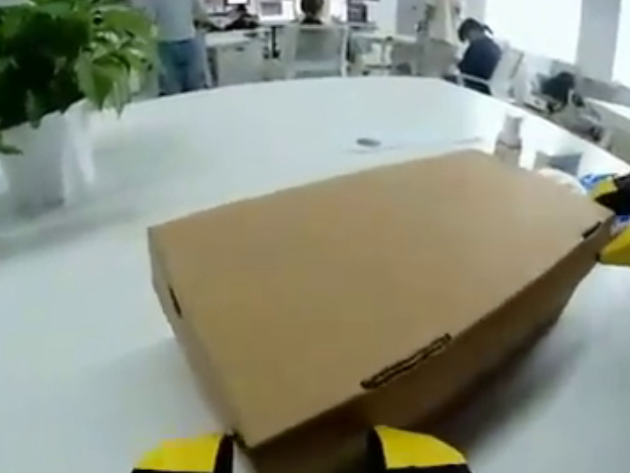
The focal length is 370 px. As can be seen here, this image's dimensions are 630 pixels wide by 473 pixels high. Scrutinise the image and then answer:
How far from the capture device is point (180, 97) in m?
0.900

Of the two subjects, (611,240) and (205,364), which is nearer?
(205,364)

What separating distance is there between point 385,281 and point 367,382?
4.9cm

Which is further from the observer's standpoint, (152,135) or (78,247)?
(152,135)

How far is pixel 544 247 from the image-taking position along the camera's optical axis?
171 mm

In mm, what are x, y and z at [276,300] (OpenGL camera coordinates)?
(-14, -24, -138)

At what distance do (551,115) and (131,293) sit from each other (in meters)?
4.981

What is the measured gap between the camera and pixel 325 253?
0.163 meters

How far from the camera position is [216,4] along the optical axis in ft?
17.799

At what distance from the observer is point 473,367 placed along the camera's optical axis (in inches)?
5.88

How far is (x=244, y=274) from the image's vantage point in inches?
5.95

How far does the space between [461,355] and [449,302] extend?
0.021 metres

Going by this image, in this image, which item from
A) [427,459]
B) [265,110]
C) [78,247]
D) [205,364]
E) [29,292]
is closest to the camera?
[427,459]

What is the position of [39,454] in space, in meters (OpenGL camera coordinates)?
(-0.175, -0.135, -0.159)

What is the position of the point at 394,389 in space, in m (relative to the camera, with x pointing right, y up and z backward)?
(0.027, -0.049, -0.114)

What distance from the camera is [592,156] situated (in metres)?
0.690

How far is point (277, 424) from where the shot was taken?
3.83 inches

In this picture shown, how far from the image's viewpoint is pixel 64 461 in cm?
16.0

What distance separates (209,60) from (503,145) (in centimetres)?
298.1

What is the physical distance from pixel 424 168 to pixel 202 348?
0.621 feet

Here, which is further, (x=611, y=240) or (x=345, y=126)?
(x=345, y=126)

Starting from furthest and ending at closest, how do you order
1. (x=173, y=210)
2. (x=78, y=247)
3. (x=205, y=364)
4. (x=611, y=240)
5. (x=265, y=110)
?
(x=265, y=110) > (x=173, y=210) > (x=78, y=247) > (x=611, y=240) > (x=205, y=364)

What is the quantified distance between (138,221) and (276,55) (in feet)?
9.338
